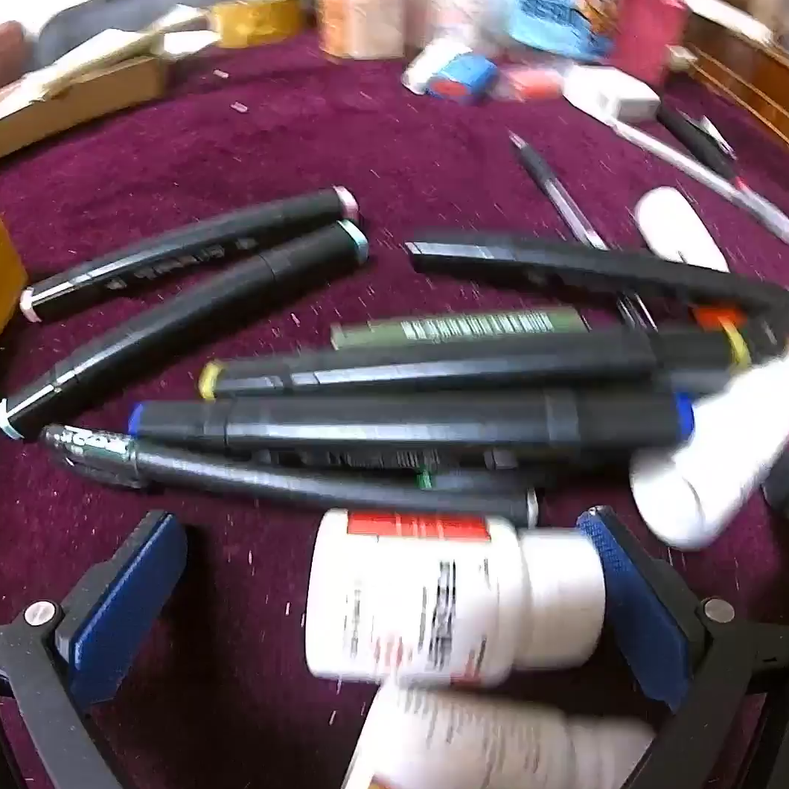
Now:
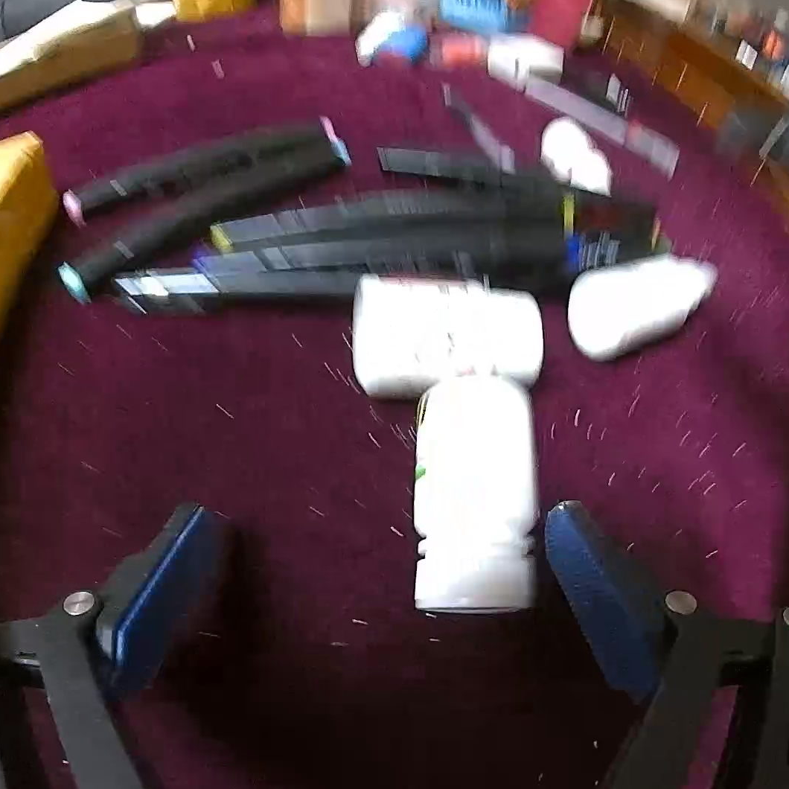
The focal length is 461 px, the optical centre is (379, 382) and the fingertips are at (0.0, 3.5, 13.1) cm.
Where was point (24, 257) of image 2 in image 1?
out of view
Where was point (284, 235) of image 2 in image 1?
[247, 392]
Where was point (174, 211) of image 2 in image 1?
[130, 329]
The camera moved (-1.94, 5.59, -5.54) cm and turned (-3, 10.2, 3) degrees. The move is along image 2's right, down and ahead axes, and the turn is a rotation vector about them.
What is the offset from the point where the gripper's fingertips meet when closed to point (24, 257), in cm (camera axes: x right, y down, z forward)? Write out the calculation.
In image 1: out of view, so can't triangulate
Depth ≈ 16.2 cm
Right of the camera ≈ -16.6 cm
Down from the camera ≈ -5.8 cm
Offset = (right, down, depth) − fingertips = (-16.6, -5.8, 16.2) − (0.0, 3.5, 13.1) = (-16.6, -9.3, 3.1) cm
Would closing now pinch that exact spot? no
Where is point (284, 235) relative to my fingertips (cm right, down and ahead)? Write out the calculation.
In image 1: (247, 392)
Lens distortion: small
Without the rotation = (247, 392) rotated by (3, -10.2, -3) degrees = (153, 377)
Shift in y = 377 − 235 = 142 px
Pixels from centre = 377 − 382 = -5 px
Depth = (focal length × move down − pixels from centre × move ahead) ÷ shift = (461 × 5.59 − (-5) × (-5.54)) ÷ 142 = (2576.99 − 27.7) ÷ 142 = 2549.29 ÷ 142 = 18.0 cm
Right of the camera ≈ -3.9 cm
Down from the camera ≈ -6.0 cm
Offset = (right, down, depth) − fingertips = (-3.9, -6.0, 18.0) − (0.0, 3.5, 13.1) = (-3.9, -9.5, 4.9) cm
Would closing now pinch that exact spot? no
